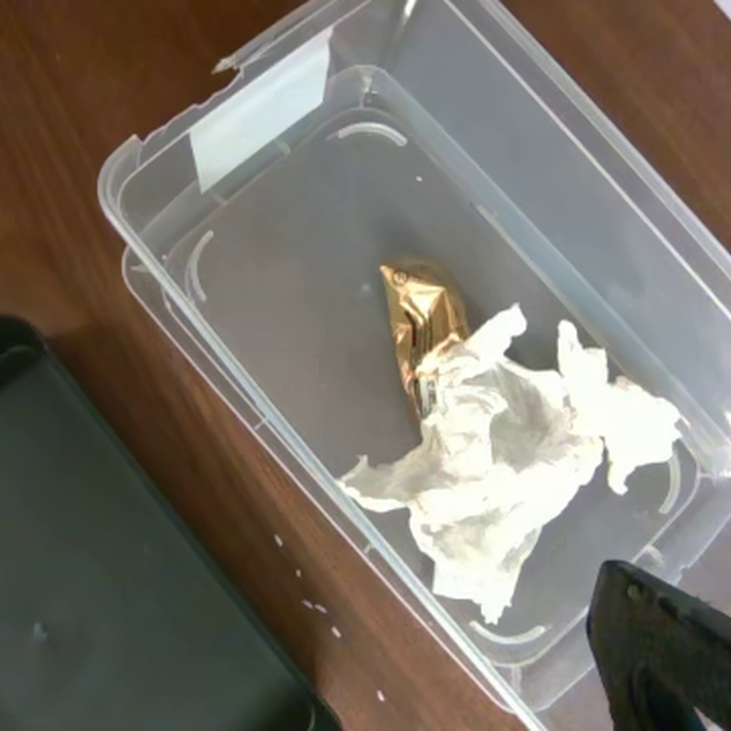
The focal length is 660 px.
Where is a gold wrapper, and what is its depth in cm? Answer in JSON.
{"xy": [425, 305], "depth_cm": 33.3}
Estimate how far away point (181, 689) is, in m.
0.329
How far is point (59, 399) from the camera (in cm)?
34.3
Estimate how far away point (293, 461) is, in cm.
34.9
